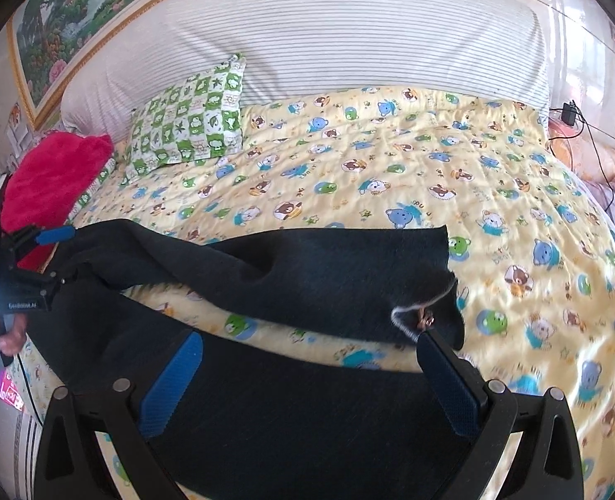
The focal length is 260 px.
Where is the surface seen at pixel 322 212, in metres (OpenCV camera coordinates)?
(0.015, -0.039, 0.259)

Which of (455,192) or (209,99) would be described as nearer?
(455,192)

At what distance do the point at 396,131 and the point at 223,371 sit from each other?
1.306 ft

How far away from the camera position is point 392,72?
0.396 m

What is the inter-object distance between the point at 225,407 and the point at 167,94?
2.024 ft

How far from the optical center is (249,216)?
0.929 feet

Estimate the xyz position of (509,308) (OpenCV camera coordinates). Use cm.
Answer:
(15.5, 4.4, 14.6)

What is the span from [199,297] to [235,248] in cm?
5.5

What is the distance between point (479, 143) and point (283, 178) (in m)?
0.309

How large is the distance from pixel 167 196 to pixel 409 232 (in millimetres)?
385

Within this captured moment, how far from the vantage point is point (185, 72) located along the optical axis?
434 mm

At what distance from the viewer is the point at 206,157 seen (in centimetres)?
43.9

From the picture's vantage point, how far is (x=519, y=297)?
0.488 feet

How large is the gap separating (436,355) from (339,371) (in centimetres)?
6.7

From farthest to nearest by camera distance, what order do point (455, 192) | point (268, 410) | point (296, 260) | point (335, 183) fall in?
point (335, 183) > point (455, 192) > point (296, 260) > point (268, 410)

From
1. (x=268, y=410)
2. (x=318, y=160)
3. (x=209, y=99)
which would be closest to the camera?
(x=268, y=410)

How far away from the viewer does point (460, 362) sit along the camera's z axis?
73 mm

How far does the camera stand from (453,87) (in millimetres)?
377

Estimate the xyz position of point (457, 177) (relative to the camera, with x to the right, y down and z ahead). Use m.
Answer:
(0.175, -0.086, 0.254)

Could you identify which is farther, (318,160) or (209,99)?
(209,99)

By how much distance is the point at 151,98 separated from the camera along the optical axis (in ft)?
1.576

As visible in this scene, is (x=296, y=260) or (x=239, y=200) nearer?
(x=296, y=260)

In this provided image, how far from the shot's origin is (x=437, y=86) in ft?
1.272
